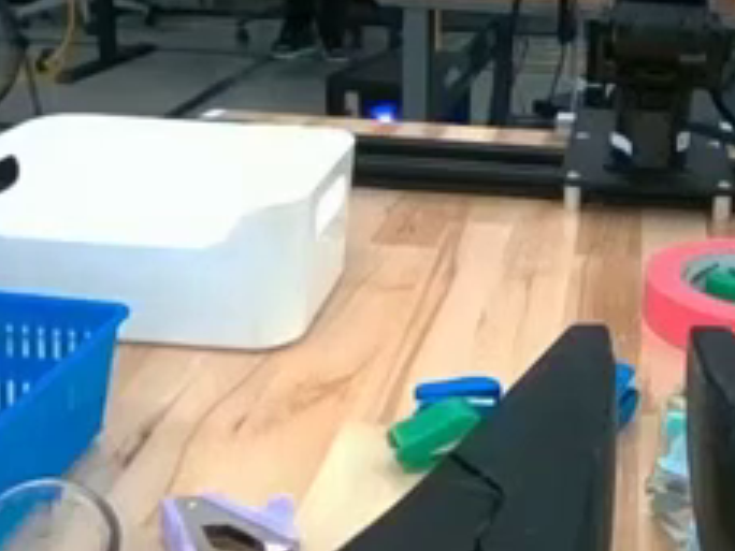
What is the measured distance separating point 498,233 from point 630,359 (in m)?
0.185

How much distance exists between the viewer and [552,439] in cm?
7.7

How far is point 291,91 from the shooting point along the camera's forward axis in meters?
4.104

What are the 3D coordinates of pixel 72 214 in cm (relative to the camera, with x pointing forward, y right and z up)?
(66.6, -17.3, 3.9)

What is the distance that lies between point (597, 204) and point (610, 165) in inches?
1.17

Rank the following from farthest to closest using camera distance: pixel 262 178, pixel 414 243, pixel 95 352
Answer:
pixel 414 243 → pixel 262 178 → pixel 95 352

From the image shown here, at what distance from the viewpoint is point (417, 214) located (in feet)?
2.385

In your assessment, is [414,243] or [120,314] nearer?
[120,314]

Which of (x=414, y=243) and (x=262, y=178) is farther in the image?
(x=414, y=243)

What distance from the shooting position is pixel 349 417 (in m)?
0.486

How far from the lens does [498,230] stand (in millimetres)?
697

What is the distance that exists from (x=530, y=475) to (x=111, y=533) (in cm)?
36.9

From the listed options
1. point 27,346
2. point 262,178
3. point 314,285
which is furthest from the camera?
point 262,178

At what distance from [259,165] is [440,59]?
1642mm

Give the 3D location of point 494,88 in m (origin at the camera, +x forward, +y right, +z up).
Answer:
(2.894, 0.360, 0.525)

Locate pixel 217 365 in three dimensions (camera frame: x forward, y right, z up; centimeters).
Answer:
(53.7, -7.0, -4.3)

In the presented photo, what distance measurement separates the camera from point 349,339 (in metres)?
0.558

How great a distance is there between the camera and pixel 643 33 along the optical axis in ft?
2.233

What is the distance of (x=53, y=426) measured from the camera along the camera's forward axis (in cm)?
42.6

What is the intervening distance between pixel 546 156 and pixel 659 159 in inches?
4.06

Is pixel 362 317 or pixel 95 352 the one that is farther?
pixel 362 317

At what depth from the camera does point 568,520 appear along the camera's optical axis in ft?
0.216

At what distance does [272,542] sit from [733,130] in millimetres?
525
